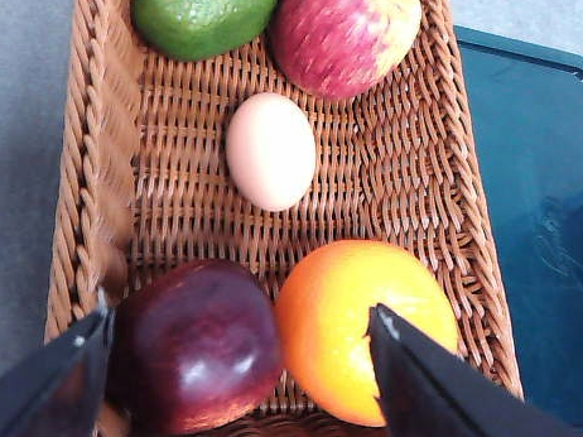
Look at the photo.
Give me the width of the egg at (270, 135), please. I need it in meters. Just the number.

0.043

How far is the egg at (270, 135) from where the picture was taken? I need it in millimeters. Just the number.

269

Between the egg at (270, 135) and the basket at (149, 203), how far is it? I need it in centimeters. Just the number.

6.6

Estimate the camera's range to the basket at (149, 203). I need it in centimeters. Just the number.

27.5

